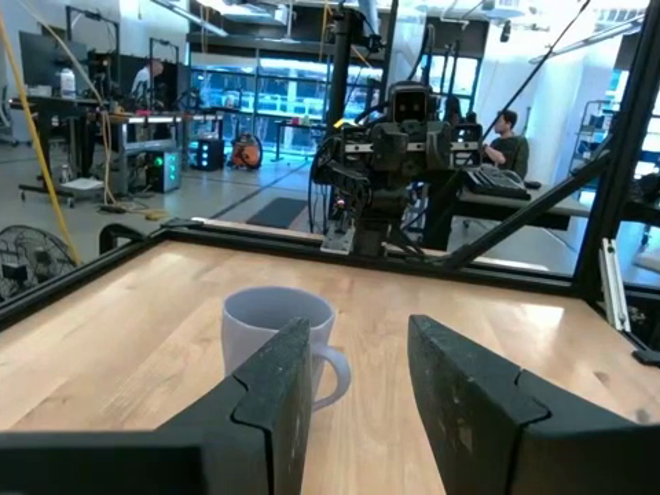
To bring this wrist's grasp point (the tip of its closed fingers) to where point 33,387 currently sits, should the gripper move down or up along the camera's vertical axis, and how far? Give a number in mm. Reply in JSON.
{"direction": "down", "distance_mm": 100}

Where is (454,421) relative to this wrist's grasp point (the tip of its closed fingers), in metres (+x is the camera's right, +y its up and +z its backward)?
(0.016, -0.011, 0.030)

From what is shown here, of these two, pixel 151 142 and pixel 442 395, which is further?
pixel 151 142

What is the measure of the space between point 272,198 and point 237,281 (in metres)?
4.31

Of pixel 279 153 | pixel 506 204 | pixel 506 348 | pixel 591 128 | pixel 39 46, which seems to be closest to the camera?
pixel 506 348

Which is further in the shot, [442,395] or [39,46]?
[39,46]

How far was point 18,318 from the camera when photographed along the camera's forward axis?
47.3cm

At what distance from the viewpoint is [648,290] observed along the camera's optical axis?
2.494 feet

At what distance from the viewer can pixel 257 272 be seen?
2.289ft

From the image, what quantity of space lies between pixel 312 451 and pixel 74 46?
5.50 meters

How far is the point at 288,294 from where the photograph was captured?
39.2 centimetres

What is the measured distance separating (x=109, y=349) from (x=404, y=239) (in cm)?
52.0

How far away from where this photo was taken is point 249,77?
5.22m

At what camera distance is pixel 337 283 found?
688mm

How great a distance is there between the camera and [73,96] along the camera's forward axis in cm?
429.8

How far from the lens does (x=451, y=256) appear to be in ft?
2.58

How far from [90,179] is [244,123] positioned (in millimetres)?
1856

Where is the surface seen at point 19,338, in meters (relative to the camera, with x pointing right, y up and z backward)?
(-0.317, -0.093, -0.439)

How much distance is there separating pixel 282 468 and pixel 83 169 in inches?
213.40

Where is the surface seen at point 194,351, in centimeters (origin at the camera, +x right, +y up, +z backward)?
(-14.2, -10.8, -45.8)

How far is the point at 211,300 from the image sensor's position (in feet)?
1.90

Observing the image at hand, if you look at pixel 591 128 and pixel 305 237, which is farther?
pixel 591 128

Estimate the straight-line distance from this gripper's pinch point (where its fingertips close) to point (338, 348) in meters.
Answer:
0.40

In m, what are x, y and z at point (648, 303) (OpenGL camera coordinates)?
(0.517, -0.091, -0.734)

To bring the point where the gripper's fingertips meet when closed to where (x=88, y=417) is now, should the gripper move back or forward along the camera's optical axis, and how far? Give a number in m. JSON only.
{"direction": "forward", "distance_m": 0.233}

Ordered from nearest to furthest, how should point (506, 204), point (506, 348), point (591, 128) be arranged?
point (506, 348) → point (506, 204) → point (591, 128)

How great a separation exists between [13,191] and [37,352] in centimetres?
521.4
